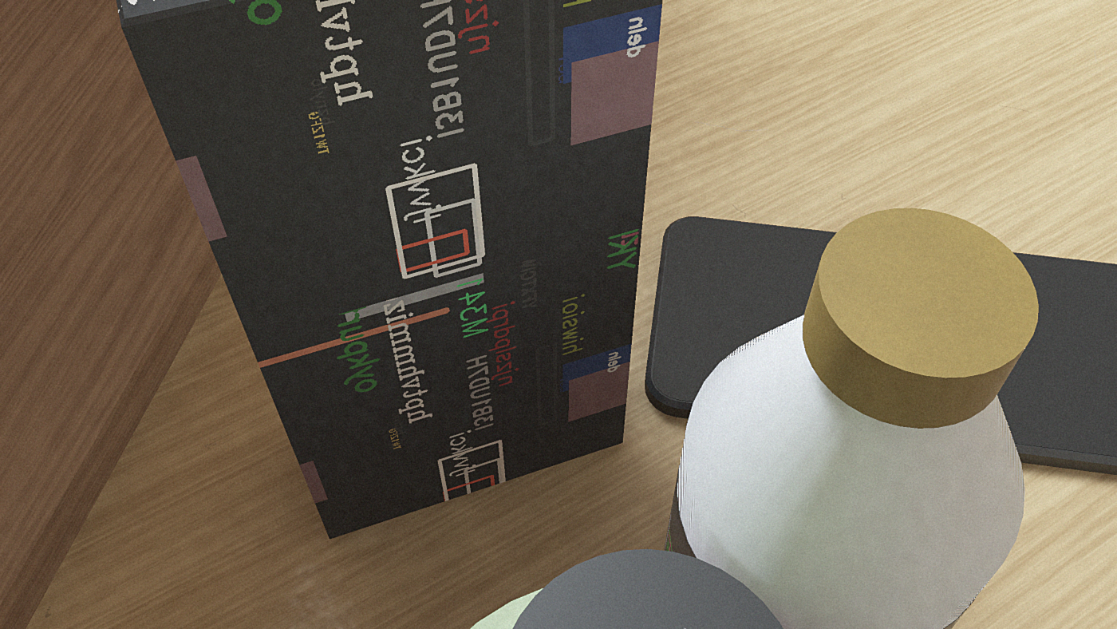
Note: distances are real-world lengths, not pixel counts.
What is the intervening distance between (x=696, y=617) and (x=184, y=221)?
0.281 m

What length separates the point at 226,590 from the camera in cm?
28.8

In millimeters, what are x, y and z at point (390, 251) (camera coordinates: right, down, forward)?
(-34, -13, 214)

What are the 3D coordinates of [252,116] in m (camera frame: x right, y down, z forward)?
(-0.051, -0.033, 0.177)

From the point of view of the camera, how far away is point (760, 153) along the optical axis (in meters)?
0.386

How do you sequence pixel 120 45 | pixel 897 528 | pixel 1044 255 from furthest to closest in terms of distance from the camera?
pixel 120 45 → pixel 1044 255 → pixel 897 528

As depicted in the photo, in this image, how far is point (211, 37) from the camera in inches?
6.42

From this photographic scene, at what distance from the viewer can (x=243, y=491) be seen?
0.306 meters

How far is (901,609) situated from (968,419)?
0.034 meters

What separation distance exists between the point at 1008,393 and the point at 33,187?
0.316 m

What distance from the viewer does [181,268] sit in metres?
0.334

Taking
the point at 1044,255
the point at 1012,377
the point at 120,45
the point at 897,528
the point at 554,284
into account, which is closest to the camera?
the point at 897,528

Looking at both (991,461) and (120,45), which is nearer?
(991,461)

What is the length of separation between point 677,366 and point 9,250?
0.700ft

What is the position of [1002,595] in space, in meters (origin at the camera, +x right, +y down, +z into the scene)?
(0.119, 0.075, 0.287)

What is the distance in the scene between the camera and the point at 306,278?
0.695ft

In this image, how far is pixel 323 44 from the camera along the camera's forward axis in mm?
171

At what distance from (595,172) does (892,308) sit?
0.280ft

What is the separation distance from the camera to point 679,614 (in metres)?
0.107

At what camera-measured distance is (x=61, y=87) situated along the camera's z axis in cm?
38.5

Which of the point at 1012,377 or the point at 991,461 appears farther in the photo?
the point at 1012,377

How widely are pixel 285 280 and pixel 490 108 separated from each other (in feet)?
0.177

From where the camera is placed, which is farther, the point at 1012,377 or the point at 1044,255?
the point at 1044,255
